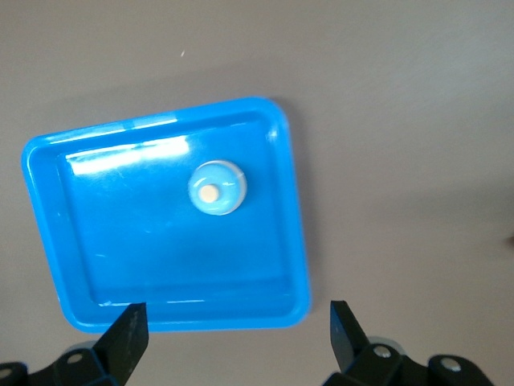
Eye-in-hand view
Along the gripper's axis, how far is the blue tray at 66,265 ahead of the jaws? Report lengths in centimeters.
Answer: Something like 24.2 cm.
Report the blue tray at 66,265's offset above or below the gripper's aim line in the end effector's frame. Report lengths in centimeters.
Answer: Go 6.3 cm down.
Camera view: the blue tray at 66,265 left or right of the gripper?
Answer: Going by the photo, left.
